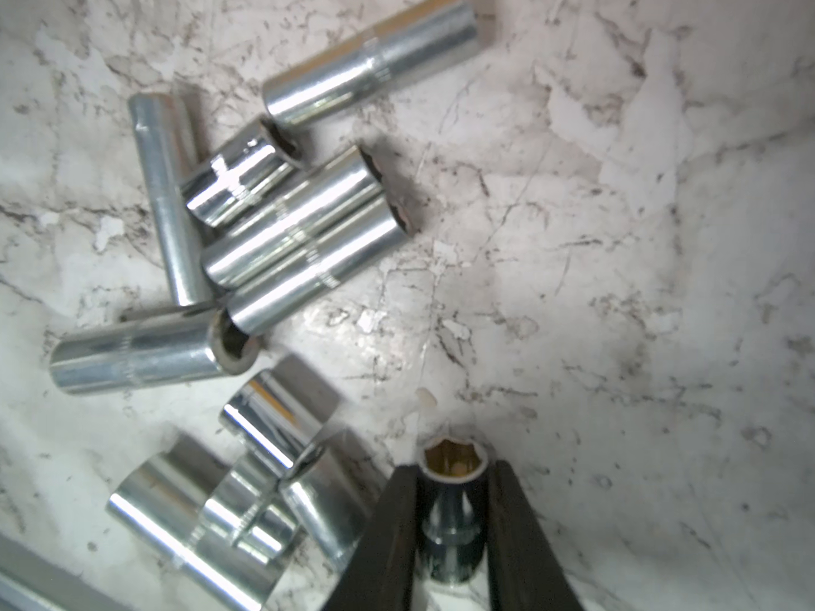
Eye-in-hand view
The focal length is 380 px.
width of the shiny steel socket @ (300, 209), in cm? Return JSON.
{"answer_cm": 1.4}

